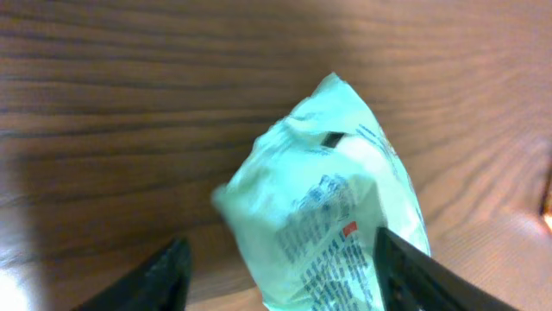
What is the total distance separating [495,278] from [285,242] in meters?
0.245

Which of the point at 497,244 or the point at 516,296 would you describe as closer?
the point at 497,244

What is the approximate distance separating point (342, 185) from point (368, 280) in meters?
0.033

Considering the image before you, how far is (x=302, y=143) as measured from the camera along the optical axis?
0.094 m

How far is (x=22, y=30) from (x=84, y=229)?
2.25 inches

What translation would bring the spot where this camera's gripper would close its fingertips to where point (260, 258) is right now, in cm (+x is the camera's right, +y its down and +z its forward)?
(-0.4, -0.1, -0.3)

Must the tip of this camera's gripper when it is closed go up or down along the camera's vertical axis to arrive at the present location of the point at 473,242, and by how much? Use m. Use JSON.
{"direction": "down", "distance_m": 0.032}

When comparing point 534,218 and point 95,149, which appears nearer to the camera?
point 95,149

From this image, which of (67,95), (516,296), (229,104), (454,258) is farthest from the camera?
(516,296)

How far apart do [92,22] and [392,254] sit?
0.364 ft

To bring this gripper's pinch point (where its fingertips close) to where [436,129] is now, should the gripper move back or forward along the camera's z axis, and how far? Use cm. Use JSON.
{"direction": "forward", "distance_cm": 8.2}

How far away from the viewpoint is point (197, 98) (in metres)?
0.099

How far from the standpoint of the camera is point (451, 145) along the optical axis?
0.187m

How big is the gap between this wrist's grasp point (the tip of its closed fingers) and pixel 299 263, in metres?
0.010

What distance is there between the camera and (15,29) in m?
0.073

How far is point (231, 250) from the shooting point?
109 mm

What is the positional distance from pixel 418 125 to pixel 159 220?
15.0 centimetres

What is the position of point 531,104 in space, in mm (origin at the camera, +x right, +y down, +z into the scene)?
(237, -45, 254)

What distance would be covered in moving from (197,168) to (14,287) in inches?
2.32

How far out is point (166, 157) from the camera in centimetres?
9.5

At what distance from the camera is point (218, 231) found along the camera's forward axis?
10.5cm

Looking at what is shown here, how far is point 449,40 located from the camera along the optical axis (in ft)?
0.588

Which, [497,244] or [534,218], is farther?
[534,218]

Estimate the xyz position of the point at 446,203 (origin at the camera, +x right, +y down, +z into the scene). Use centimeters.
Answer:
(11.6, 3.3, 18.7)

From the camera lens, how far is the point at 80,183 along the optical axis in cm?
8.2

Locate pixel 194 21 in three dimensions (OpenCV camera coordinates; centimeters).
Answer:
(-2.7, -4.6, 9.7)

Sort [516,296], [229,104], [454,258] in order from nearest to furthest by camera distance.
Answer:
[229,104]
[454,258]
[516,296]
